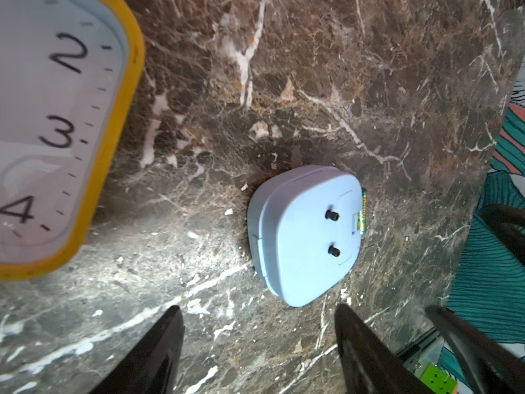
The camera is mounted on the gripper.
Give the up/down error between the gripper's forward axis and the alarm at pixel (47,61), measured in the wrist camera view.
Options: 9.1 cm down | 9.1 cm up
9.1 cm up
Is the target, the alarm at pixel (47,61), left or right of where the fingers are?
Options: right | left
left
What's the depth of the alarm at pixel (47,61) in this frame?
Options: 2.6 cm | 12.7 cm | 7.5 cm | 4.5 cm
7.5 cm
